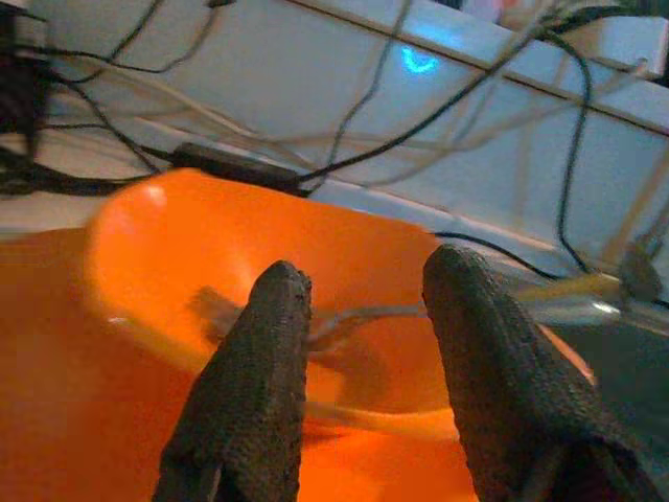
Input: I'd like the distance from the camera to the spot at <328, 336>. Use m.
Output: 0.228 metres
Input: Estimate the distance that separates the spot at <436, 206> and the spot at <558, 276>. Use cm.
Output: 17.5 centimetres
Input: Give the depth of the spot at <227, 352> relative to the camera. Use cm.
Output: 6.9 centimetres
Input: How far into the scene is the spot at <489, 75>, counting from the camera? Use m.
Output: 0.405 metres
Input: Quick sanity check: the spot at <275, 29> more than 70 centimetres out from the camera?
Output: no
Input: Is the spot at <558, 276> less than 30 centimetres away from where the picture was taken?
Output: no
